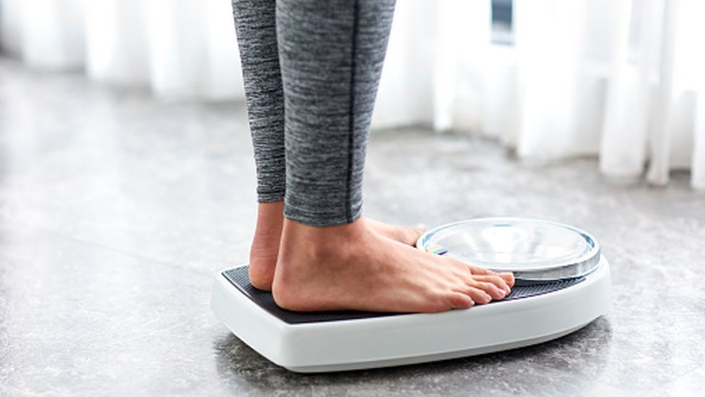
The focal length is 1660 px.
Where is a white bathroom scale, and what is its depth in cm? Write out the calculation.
Pixel: (456, 333)
Endpoints: (237, 336), (607, 272)
Span in the image = sqrt((607 - 237)**2 + (336 - 272)**2) = 375 px
True span ~ 36.0 cm
Distance = focal length * true span / span in the image = 1660 * 36.0 / 375 = 159.4 cm
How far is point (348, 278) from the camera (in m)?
1.56
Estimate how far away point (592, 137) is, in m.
2.28
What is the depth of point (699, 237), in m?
1.94
